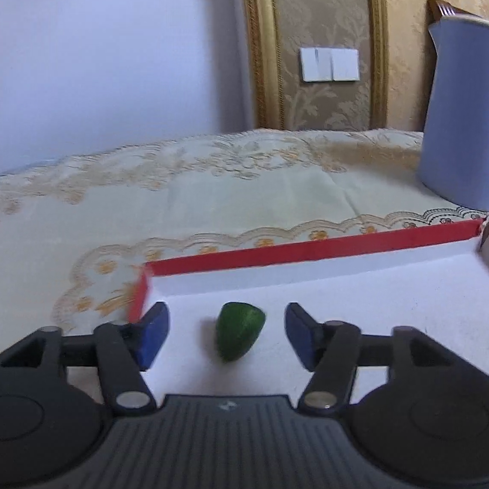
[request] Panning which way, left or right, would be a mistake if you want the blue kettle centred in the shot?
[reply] left
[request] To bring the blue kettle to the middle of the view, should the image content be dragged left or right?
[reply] left
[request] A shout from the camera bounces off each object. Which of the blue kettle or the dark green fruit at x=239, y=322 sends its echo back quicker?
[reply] the dark green fruit
